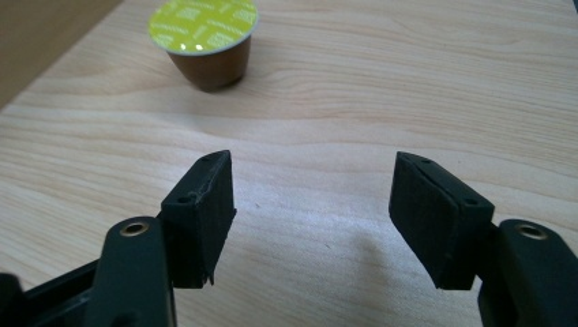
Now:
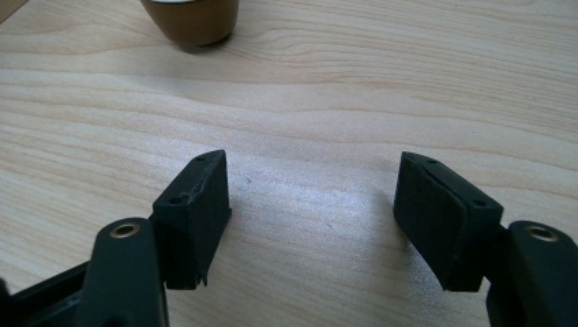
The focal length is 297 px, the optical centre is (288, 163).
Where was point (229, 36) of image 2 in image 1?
[242, 76]
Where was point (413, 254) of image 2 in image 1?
[402, 271]
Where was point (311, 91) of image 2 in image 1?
[313, 126]
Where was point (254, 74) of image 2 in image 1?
[262, 110]
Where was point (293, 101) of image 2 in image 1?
[297, 134]
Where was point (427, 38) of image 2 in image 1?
[418, 76]
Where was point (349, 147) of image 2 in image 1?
[346, 176]
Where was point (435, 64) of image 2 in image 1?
[425, 100]
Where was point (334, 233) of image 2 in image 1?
[332, 253]
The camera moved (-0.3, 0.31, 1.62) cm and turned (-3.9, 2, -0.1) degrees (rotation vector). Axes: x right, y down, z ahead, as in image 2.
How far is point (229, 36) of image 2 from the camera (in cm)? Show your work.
In image 1: (242, 76)
Lens distortion: small
Corrected for the turn = (242, 76) rotated by (3.9, -2, 0.1) degrees = (230, 53)
Parallax in y = 53 - 36 = 17 px
Pixels from centre = 53 - 163 = -110 px
Depth = (focal length * move down - pixels from centre * move ahead) / parallax = (297 * 0.31 - (-110) * 1.62) / 17 = (92.07 - (-178.2)) / 17 = 270.27 / 17 = 15.9 cm
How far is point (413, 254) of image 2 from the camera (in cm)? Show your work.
In image 1: (402, 271)
Lens distortion: small
Corrected for the turn = (402, 271) rotated by (3.9, -2, 0.1) degrees = (388, 248)
Parallax in x = 388 - 413 = -25 px
Pixels from centre = 388 - 288 = 100 px
Depth = (focal length * move right - pixels from centre * move ahead) / parallax = (297 * (-0.3) - 100 * 1.62) / (-25) = (-89.1 - 162) / (-25) = -251.1 / (-25) = 10.0 cm
